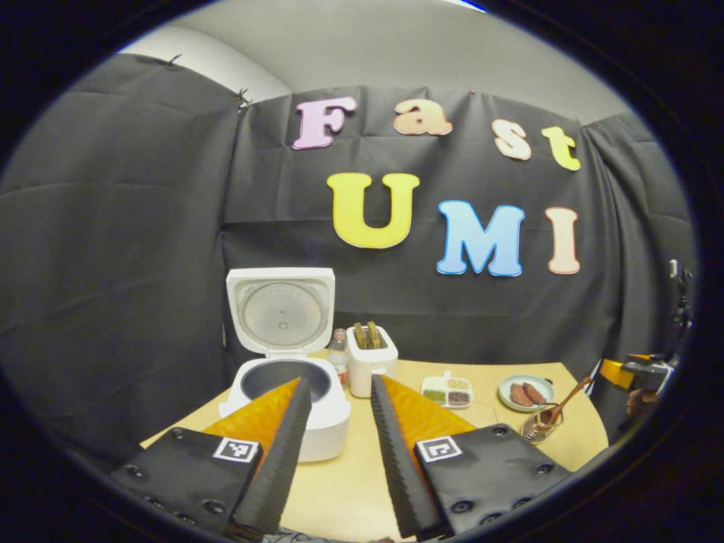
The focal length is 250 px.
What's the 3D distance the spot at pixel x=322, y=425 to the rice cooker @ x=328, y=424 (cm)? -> 1.0 cm
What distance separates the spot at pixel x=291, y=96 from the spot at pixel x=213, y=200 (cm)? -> 74.5 cm
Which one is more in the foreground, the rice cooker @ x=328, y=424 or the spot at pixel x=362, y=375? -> the rice cooker @ x=328, y=424
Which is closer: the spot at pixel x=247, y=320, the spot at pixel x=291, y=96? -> the spot at pixel x=247, y=320
